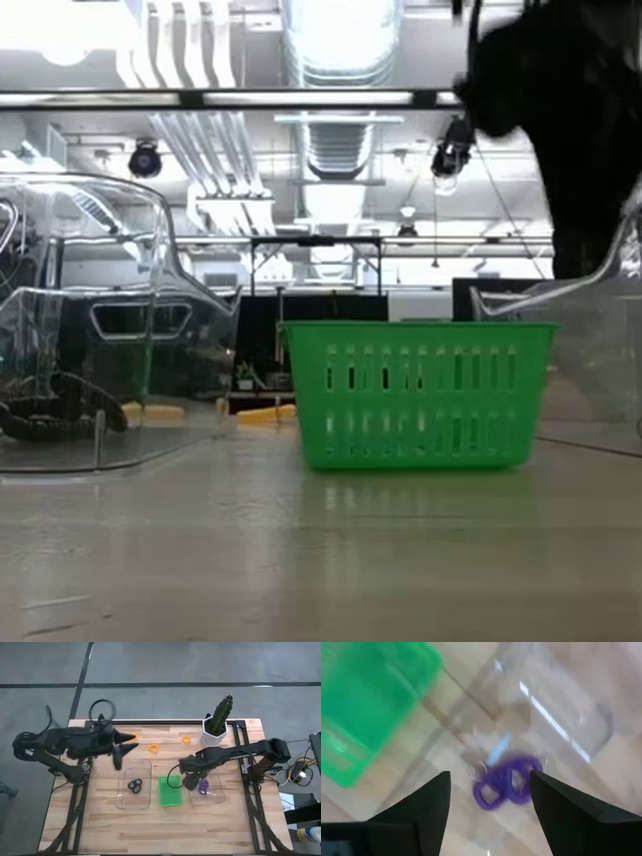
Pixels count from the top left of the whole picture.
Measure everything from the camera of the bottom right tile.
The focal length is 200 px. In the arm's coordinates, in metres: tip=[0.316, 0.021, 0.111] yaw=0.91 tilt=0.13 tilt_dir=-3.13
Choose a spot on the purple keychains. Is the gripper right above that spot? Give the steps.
Purple keychains: at (506, 783)
Where the gripper would land: (493, 738)
Offset right in the image ≈ 0.017 m
Offset up in the image ≈ -0.056 m
Image right, in the arm's axes = (cos(yaw), sin(yaw)) = (cos(0.91), sin(0.91)) = (0.614, 0.790)
Image up, in the arm's axes = (-sin(yaw), cos(yaw)) = (-0.790, 0.614)
Move = offset right * image right + offset up * image up = 0.017 * (0.614, 0.790) + (-0.056) * (-0.790, 0.614) = (0.055, -0.021) m
New position = tip + move = (0.316, 0.021) + (0.055, -0.021) = (0.371, 0.000) m
Length of the move = sqrt(0.055^2 + (-0.021)^2) = 0.059 m
Lined up (within 0.02 m)? 0.059 >= 0.02, so no
